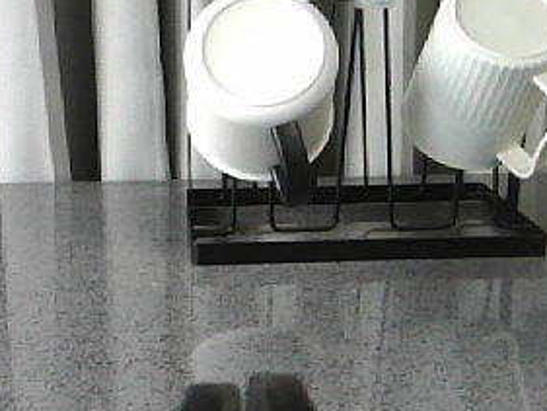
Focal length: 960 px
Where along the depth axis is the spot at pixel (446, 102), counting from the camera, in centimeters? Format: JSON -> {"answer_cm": 56.8}
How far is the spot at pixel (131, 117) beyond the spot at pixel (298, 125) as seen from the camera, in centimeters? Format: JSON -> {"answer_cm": 23.0}
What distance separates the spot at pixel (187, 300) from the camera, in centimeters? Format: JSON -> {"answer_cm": 53.1}
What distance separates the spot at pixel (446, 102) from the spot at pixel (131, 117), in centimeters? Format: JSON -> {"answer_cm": 28.6}
